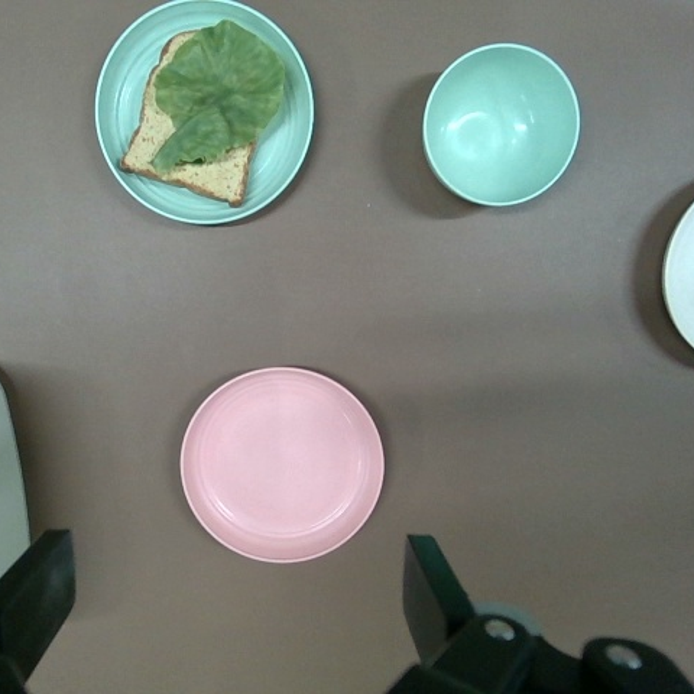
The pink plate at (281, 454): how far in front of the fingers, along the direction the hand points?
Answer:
39.8 cm
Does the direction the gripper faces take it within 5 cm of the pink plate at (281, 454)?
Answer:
no
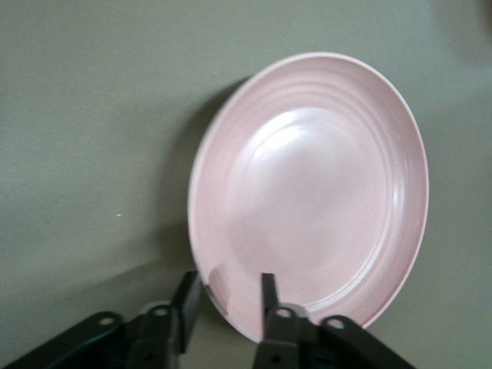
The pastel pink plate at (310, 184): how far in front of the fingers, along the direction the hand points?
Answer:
6.0 cm
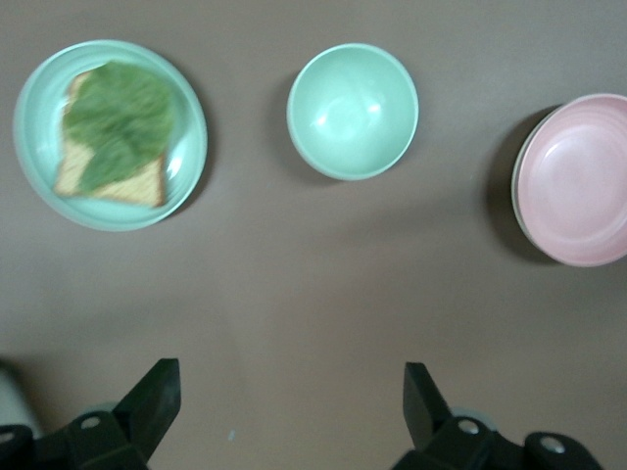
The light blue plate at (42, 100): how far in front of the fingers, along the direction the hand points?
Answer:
26.2 cm
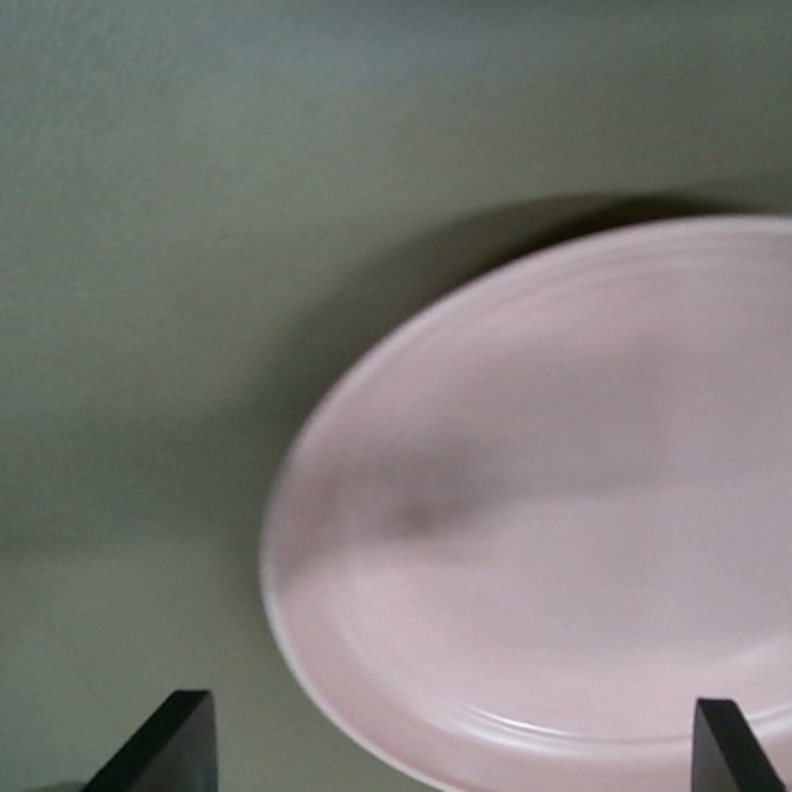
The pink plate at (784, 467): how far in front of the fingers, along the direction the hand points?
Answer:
4.6 cm
